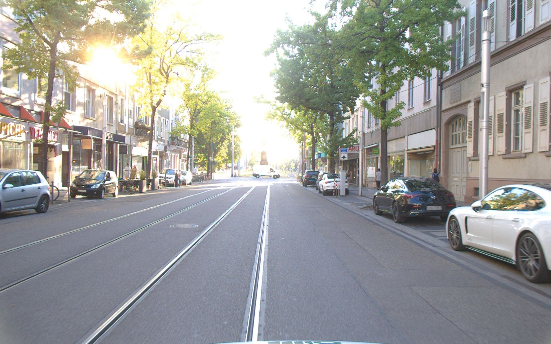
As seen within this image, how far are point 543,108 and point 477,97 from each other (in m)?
5.31

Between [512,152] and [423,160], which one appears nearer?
[512,152]

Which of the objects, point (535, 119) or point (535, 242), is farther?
point (535, 119)

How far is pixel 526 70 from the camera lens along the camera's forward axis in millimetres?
16884

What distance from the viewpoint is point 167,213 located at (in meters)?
16.4

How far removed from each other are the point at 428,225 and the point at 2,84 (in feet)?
71.1

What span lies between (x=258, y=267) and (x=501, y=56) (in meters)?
15.8

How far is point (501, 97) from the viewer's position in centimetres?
1853

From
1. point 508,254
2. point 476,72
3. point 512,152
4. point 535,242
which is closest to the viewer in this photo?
point 535,242

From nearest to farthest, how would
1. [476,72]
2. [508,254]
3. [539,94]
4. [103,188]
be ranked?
[508,254] → [539,94] → [476,72] → [103,188]

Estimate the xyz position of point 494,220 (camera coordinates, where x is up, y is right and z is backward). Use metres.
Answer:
(-0.88, 3.82, -8.26)

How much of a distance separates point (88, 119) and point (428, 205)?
2840 cm

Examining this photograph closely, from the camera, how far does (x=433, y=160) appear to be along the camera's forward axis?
31.2 meters

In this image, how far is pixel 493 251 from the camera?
8.32 meters

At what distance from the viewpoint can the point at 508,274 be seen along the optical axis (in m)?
7.42

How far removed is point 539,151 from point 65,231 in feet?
49.5

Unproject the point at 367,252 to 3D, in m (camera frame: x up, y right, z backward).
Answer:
(-1.57, 1.72, -9.11)

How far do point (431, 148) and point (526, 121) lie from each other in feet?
31.6

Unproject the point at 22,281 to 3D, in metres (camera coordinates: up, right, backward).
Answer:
(-1.44, -3.47, -6.25)

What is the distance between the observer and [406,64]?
22017 mm

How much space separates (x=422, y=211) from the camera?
559 inches

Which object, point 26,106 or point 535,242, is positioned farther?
point 26,106

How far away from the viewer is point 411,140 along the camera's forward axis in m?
30.5
